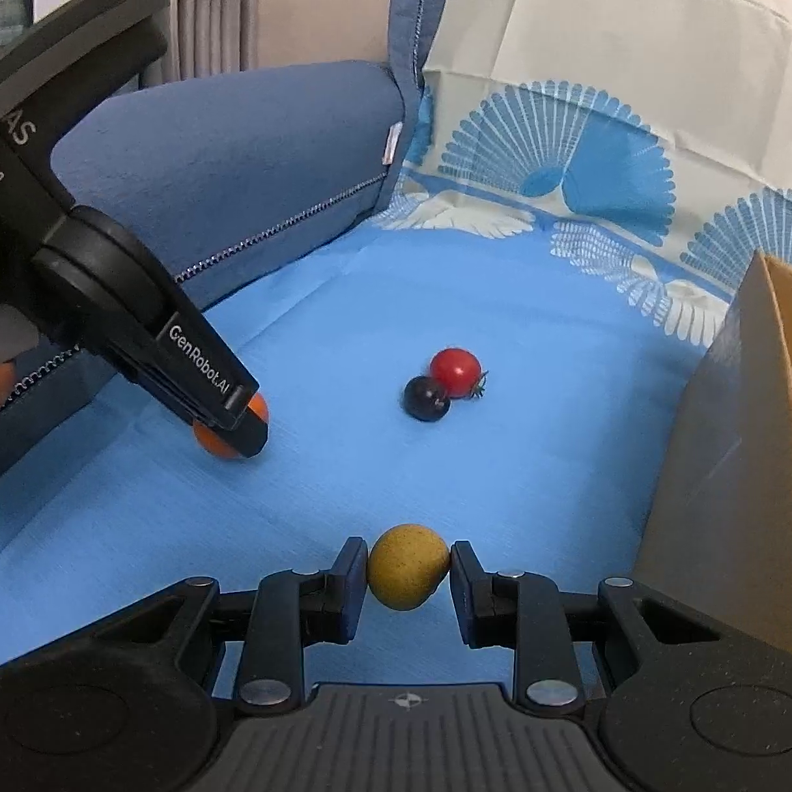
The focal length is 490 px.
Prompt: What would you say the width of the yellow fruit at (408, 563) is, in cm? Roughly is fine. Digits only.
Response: 2

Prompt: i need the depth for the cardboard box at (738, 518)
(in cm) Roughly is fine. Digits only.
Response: 14

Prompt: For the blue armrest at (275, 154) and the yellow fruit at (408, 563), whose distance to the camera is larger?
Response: blue armrest

